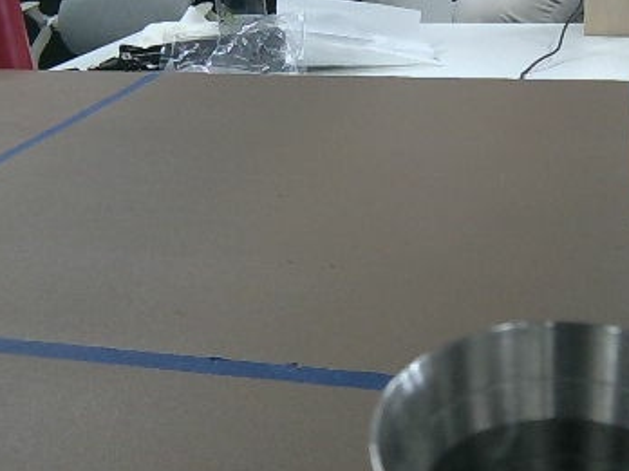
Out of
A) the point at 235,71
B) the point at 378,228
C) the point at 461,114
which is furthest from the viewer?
the point at 235,71

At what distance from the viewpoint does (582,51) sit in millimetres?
1110

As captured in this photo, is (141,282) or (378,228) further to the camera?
(378,228)

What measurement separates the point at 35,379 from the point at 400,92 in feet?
1.252

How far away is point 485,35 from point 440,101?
683mm

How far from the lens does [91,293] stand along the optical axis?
1.286 ft

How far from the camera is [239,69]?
972mm

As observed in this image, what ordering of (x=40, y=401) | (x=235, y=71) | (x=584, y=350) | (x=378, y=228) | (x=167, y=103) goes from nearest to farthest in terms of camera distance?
(x=584, y=350) < (x=40, y=401) < (x=378, y=228) < (x=167, y=103) < (x=235, y=71)

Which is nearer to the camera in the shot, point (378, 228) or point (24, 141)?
point (378, 228)

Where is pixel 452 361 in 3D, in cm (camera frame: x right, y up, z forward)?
(1.9, -1.8, 11.6)

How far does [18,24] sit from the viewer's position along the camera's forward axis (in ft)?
2.833

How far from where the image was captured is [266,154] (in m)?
0.535

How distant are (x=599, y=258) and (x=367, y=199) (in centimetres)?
13.5

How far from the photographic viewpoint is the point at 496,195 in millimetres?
445

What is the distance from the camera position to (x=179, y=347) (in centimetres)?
34.4

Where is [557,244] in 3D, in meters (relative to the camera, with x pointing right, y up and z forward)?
(0.114, -0.005, 0.387)

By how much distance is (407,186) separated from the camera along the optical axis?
46.6 centimetres

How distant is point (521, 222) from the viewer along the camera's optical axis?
1.354 feet

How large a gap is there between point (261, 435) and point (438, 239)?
15.4 cm

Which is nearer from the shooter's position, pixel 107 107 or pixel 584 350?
pixel 584 350

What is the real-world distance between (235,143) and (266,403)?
0.925 feet

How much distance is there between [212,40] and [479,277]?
705 mm

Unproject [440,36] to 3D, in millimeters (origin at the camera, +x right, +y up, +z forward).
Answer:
(190, 303, 1256)
